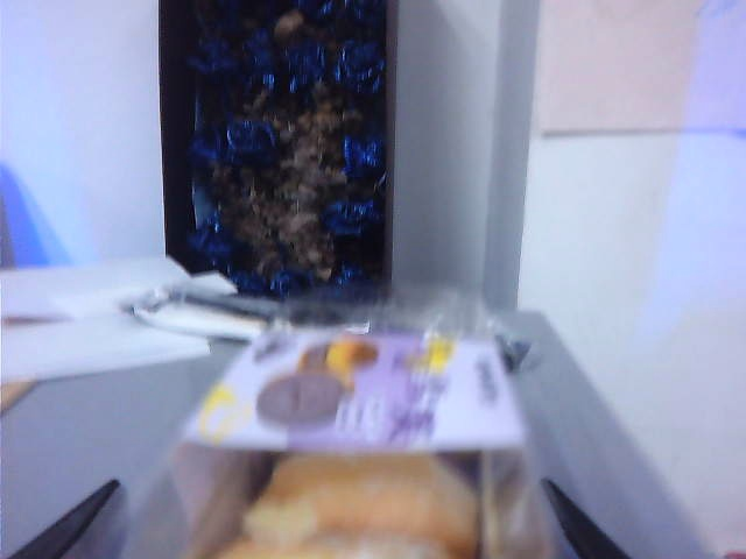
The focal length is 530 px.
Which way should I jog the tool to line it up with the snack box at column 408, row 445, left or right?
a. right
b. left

a. right

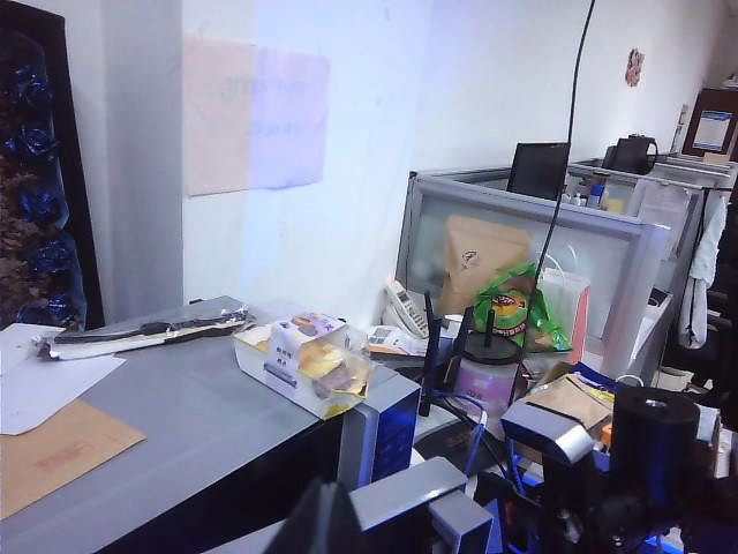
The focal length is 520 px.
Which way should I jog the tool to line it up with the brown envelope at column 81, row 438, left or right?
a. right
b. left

b. left

